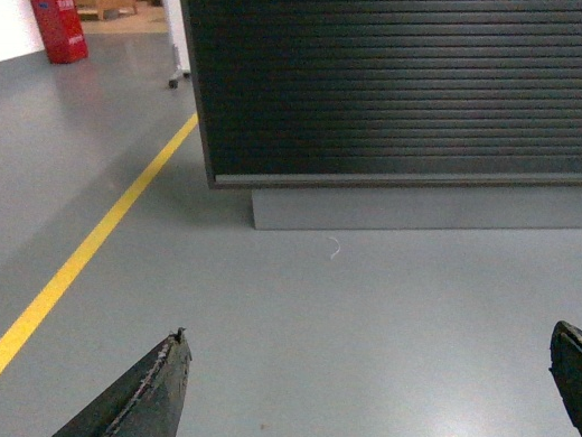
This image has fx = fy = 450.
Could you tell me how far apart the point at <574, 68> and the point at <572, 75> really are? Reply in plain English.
Around 14 mm.
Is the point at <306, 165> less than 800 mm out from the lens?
no
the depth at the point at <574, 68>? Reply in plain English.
It's 916 mm away.
